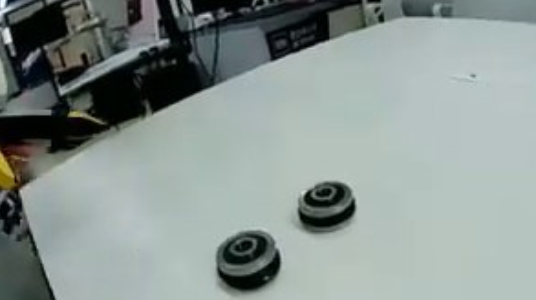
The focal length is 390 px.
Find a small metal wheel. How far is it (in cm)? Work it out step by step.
Pixel: (246, 255)
Edges: (219, 269), (276, 250)
Span in pixels = √((276 - 219)² + (269 - 250)²) = 60 px
True span ≈ 3.9 cm
Depth = focal length × true span / span in pixels = 390 × 3.9 / 60 = 25.4 cm
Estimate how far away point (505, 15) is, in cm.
104.3
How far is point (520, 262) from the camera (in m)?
0.20
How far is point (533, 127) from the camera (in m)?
0.34
